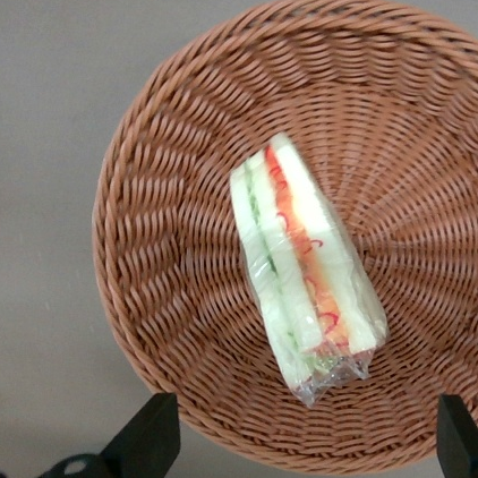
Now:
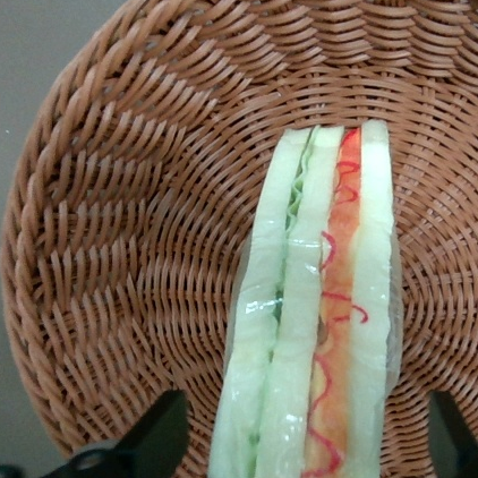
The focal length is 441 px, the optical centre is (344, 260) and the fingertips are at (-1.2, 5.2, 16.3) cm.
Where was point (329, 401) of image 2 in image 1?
[320, 294]
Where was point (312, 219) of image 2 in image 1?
[267, 210]
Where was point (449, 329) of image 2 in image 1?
[408, 257]
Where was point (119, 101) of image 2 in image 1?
[130, 211]
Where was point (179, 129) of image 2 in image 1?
[172, 209]
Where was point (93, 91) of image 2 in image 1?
[114, 213]
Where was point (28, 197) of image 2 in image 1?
[112, 293]
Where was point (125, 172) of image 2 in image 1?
[155, 253]
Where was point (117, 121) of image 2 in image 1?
[135, 224]
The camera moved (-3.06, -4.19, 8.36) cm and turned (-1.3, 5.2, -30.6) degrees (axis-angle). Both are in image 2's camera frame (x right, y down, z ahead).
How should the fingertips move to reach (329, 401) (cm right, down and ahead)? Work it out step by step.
In image 1: (320, 294)
Lens distortion: small
With the camera's turn undone = (320, 294) rotated by (1.3, -5.2, 30.6) degrees = (270, 257)
Disparity in y = 257 − 401 = -144 px
Pixels from centre = 257 − 260 = -3 px
Depth = (focal length × move down − pixels from centre × move ahead) ÷ disparity = (441 × (-4.19) − (-3) × 8.36) ÷ (-144) = (-1847.79 − (-25.08)) ÷ (-144) = -1822.71 ÷ (-144) = 12.7 cm
Right of the camera = (x − centre x) × depth ÷ focal length = (329 − 344) × 12.7 ÷ 441 = -0.4 cm
Down from the camera = (y − centre y) × depth ÷ focal length = (401 − 260) × 12.7 ÷ 441 = 4.1 cm
From the fingertips = (right, down, depth) − fingertips = (-0.4, 4.1, 12.7) − (-1.2, 5.2, 16.3) = (0.8, -1.1, -3.6) cm
Between the fingers? maybe
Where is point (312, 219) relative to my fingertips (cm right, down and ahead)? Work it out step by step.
In image 1: (267, 210)
Lens distortion: small
With the camera's turn undone = (267, 210) rotated by (1.3, -5.2, 30.6) degrees = (266, 156)
Disparity in y = 156 − 219 = -63 px
Pixels from centre = 156 − 260 = -104 px
Depth = (focal length × move down − pixels from centre × move ahead) ÷ disparity = (441 × (-4.19) − (-104) × 8.36) ÷ (-63) = (-1847.79 − (-869.44)) ÷ (-63) = -978.35 ÷ (-63) = 15.5 cm
Right of the camera = (x − centre x) × depth ÷ focal length = (312 − 344) × 15.5 ÷ 441 = -1.1 cm
Down from the camera = (y − centre y) × depth ÷ focal length = (219 − 260) × 15.5 ÷ 441 = -1.4 cm
From the fingertips = (right, down, depth) − fingertips = (-1.1, -1.4, 15.5) − (-1.2, 5.2, 16.3) = (0.1, -6.6, -0.8) cm
Between the fingers? no
